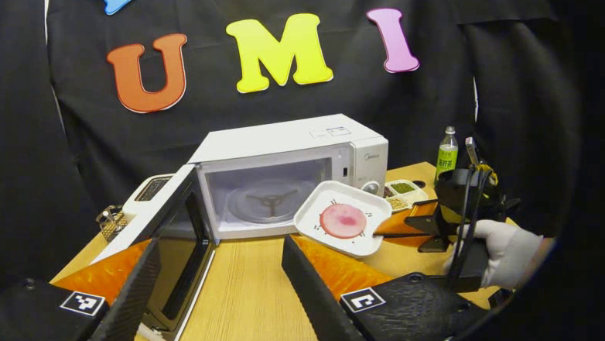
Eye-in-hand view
How far off is point column 155, row 63 from whoever took this picture? I'd say 0.640 meters.
How far from point column 30, row 62 is point column 155, row 63? Just about 0.519 meters.
Report the point-to-point distance between point column 288, row 6 and point column 367, row 287. Best guess: 0.917 meters.
Say the depth of point column 30, row 62. Somewhere near 0.371 meters.
I need to know which of point column 367, row 287 and point column 295, row 169 is farther from the camera. Point column 295, row 169.
Distance of point column 126, row 94 from the lens? Approximately 0.639 meters.
Say whether point column 81, row 36 is located less than 0.3 meters from the camera that shot this. no
